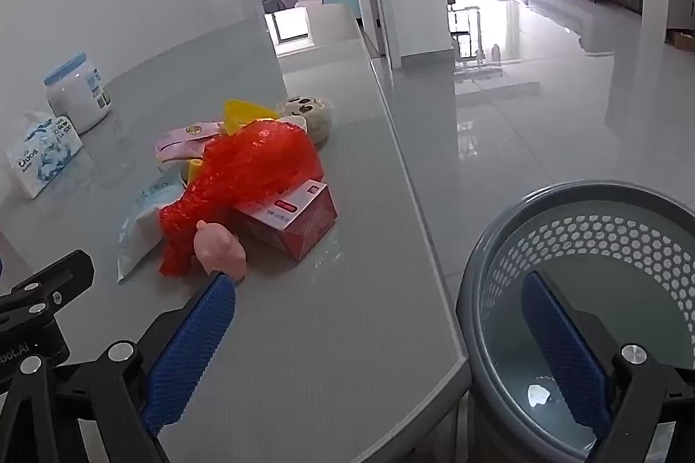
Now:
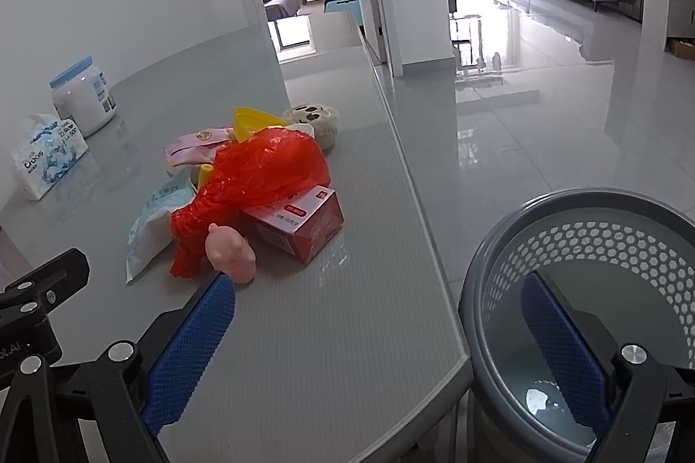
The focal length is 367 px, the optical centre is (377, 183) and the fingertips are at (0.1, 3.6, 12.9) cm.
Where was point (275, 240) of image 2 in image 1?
[265, 237]
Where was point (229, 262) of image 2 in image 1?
[218, 260]
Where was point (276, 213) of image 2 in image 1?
[266, 209]
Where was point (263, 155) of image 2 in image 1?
[251, 149]
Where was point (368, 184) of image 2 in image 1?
[362, 178]
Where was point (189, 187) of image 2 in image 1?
[179, 183]
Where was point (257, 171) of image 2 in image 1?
[246, 165]
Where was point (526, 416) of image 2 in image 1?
[526, 419]
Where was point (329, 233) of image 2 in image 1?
[322, 229]
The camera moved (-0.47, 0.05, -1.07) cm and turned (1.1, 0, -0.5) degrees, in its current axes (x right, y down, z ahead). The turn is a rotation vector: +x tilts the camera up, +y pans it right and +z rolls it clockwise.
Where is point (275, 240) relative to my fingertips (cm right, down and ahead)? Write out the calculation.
In image 1: (265, 237)
Lens distortion: small
With the camera's turn undone = (265, 237) rotated by (-1.1, 0, 0.5) degrees = (264, 243)
Shift in x = 264 − 275 = -11 px
Pixels from centre = 264 − 377 = -113 px
Depth = (focal length × move right − pixels from centre × move ahead) ÷ shift = (367 × (-0.47) − (-113) × (-1.07)) ÷ (-11) = (-172.49 − 120.91) ÷ (-11) = -293.4 ÷ (-11) = 26.7 cm
Right of the camera ≈ -7.7 cm
Down from the camera ≈ 4.3 cm
Offset = (right, down, depth) − fingertips = (-7.7, 4.3, 26.7) − (0.1, 3.6, 12.9) = (-7.8, 0.7, 13.8) cm
Would closing now pinch that exact spot? no
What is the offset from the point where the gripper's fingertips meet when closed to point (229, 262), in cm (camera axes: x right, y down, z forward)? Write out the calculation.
In image 1: (218, 260)
Lens distortion: too large to triangulate
Depth by eye ≈ 23.9 cm
Right of the camera ≈ -10.4 cm
Down from the camera ≈ 5.6 cm
Offset = (right, down, depth) − fingertips = (-10.4, 5.6, 23.9) − (0.1, 3.6, 12.9) = (-10.5, 2.0, 11.0) cm
Would closing now pinch that exact spot? no
